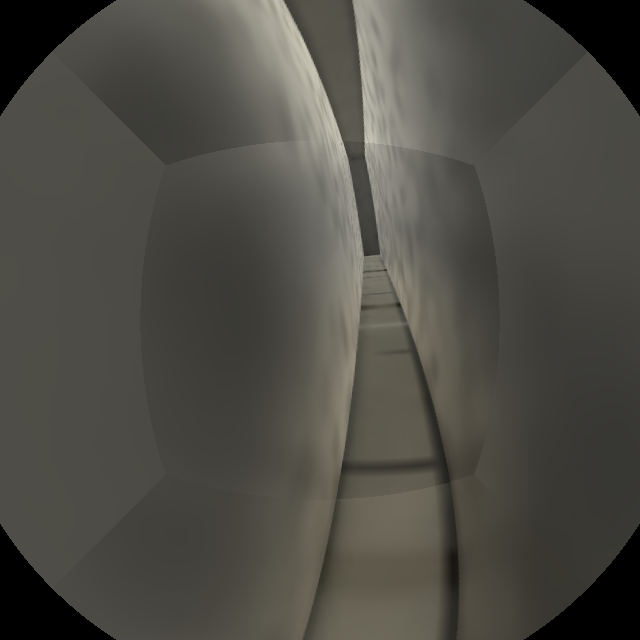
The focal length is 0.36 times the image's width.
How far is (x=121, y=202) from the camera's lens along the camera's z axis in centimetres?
4.7

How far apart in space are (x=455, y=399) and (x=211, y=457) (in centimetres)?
36.3

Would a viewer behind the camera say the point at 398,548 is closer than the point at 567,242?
No

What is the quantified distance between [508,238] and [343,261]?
469 mm

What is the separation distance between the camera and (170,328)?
0.072 meters

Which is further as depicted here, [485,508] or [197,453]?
[485,508]

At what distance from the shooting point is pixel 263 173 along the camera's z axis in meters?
0.151

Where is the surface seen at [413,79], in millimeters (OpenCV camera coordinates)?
(153, -393, 200)

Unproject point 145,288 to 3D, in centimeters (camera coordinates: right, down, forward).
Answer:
(-5.9, -1.1, 6.1)

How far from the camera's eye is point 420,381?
1.796 ft

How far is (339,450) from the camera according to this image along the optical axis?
1.180 ft

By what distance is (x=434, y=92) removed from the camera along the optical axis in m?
0.166

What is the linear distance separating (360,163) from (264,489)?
2.806 metres

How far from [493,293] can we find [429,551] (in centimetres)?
36.4

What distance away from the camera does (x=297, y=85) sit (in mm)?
261

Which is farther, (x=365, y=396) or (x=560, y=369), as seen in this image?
(x=365, y=396)

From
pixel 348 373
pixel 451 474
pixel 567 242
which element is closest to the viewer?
pixel 567 242

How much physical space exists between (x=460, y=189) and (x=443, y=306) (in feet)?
0.715

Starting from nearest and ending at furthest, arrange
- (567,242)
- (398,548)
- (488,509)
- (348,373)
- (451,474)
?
1. (567,242)
2. (488,509)
3. (398,548)
4. (451,474)
5. (348,373)

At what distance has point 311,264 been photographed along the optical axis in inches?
10.73

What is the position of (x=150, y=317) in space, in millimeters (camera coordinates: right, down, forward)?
(-57, -1, 63)

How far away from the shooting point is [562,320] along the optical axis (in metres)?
0.087

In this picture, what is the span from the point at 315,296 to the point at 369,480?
0.332 meters
